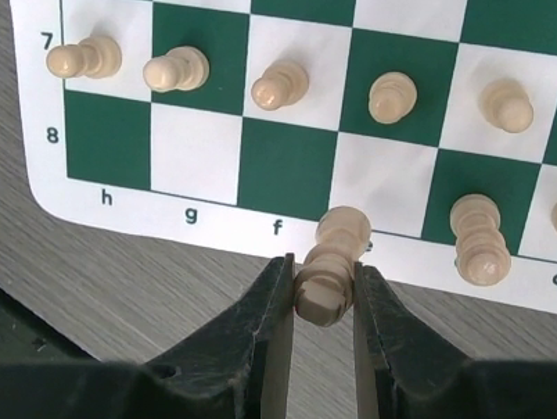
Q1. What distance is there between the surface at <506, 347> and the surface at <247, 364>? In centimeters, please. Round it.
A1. 17

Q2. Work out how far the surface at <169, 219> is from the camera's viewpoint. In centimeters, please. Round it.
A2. 23

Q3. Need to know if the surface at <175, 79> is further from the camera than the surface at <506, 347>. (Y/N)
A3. N

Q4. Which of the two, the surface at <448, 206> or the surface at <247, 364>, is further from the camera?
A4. surface at <448, 206>

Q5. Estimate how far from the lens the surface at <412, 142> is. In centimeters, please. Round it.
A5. 19

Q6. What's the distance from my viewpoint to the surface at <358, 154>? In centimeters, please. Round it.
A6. 20

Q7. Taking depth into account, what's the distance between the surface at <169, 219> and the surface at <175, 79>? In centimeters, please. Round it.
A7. 7

